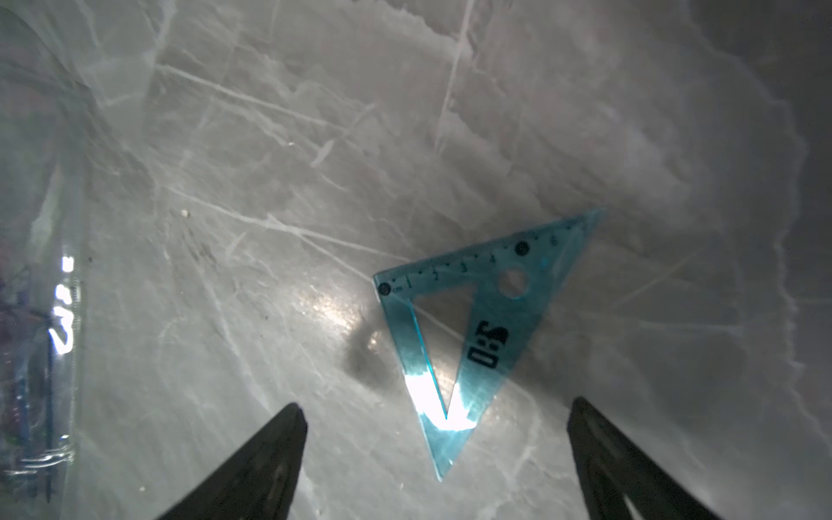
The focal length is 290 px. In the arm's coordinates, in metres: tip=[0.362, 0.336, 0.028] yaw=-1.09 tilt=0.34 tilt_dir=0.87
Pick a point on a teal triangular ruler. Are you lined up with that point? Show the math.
Teal triangular ruler: pixel (453, 323)
Spot straight below the gripper: (435, 392)
Gap right in the picture ≈ 0.007 m
Gap up in the picture ≈ 0.026 m
Picture right, in the arm's axes = (cos(yaw), sin(yaw)) = (cos(-1.09), sin(-1.09)) = (0.462, -0.887)
Picture up, in the arm's axes = (-sin(yaw), cos(yaw)) = (0.887, 0.462)
Move = gap right · picture right + gap up · picture up = 0.007 · (0.462, -0.887) + 0.026 · (0.887, 0.462) = (0.026, 0.006) m
New position = tip + move = (0.362, 0.336) + (0.026, 0.006) = (0.388, 0.342) m
Distance to move = √(0.026² + 0.006²) = 0.027 m
Lined up (within 0.02 m)? 0.027 ≥ 0.02, so no
